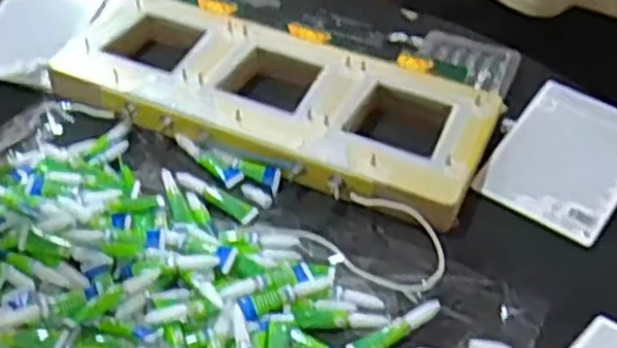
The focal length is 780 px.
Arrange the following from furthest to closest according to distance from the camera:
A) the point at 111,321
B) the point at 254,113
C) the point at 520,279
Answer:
1. the point at 254,113
2. the point at 520,279
3. the point at 111,321

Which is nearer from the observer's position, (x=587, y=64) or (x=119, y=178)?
(x=119, y=178)

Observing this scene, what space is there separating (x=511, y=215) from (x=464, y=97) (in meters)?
0.125

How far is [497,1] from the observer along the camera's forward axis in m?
0.952

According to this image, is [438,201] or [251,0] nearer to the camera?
[438,201]

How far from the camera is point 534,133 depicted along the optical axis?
761mm

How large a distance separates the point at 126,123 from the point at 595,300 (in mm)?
444

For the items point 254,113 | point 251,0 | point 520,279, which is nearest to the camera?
point 520,279

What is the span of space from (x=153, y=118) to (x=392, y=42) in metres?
0.298

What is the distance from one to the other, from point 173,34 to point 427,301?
42.2 cm

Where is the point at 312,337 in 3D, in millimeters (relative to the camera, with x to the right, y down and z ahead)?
(3, 124, 590)

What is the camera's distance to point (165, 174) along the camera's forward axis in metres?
0.713

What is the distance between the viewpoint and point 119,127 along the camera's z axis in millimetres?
737

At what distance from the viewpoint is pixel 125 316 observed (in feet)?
1.873

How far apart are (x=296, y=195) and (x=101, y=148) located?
189mm

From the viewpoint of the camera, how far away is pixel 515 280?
2.160ft

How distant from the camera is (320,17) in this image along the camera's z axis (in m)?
0.916

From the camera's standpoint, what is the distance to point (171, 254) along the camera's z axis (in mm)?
609

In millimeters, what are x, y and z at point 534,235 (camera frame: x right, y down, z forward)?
(197, 54, 696)

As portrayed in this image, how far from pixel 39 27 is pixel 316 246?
42.5 cm

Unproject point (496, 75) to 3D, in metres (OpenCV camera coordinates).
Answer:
(0.198, -0.105, 0.844)

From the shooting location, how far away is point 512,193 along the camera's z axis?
0.726 metres

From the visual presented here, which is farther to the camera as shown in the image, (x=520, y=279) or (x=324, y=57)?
(x=324, y=57)
